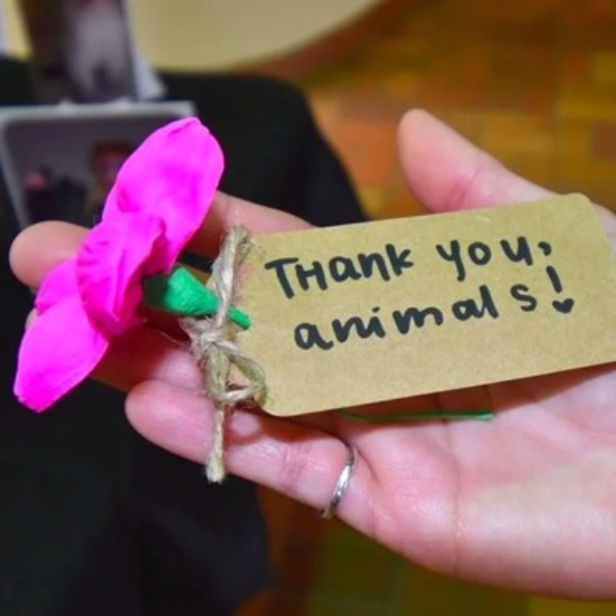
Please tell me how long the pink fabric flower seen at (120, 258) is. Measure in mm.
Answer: about 70 mm
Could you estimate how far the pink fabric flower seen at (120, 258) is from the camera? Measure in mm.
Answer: about 308 mm
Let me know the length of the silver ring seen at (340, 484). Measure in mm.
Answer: about 19 mm
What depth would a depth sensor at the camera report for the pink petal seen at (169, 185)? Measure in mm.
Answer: about 326 mm
